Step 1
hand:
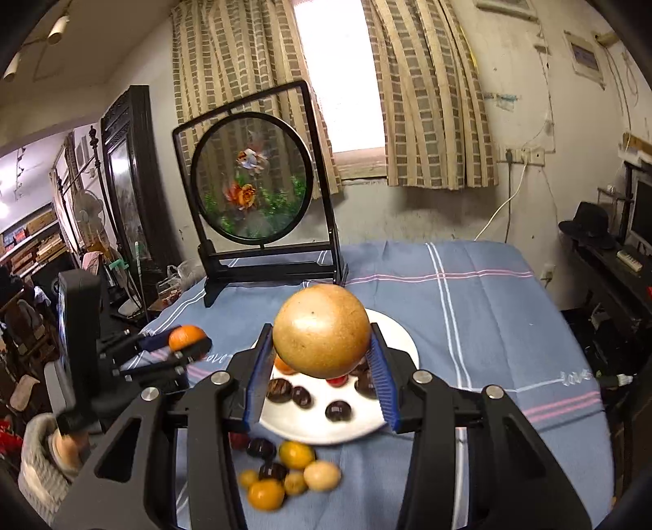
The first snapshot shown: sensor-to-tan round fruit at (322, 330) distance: 0.104 meters
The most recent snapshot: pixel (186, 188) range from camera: 0.533 meters
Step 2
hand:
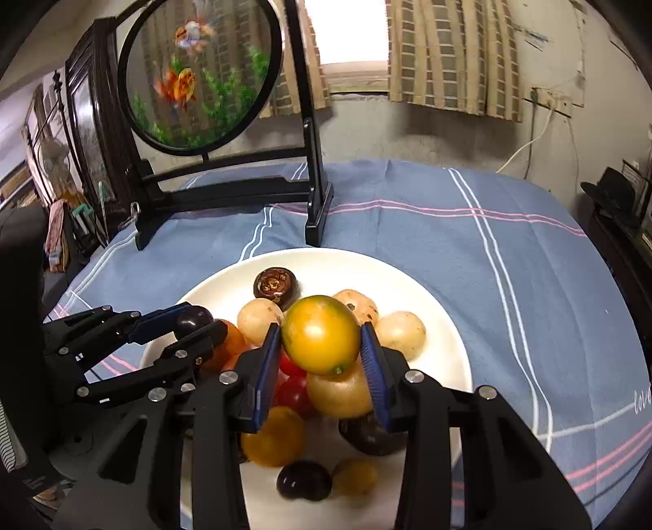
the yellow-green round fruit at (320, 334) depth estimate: 0.106 meters
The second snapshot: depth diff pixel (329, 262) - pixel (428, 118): -0.497 meters
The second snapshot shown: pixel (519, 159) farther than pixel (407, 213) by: 0.349 meters
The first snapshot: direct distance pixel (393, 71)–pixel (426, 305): 0.894 meters
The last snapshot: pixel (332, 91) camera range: 0.762 meters
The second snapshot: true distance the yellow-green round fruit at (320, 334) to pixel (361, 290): 0.120 meters
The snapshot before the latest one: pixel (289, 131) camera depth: 0.436 meters
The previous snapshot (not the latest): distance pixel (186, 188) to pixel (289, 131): 0.298 meters
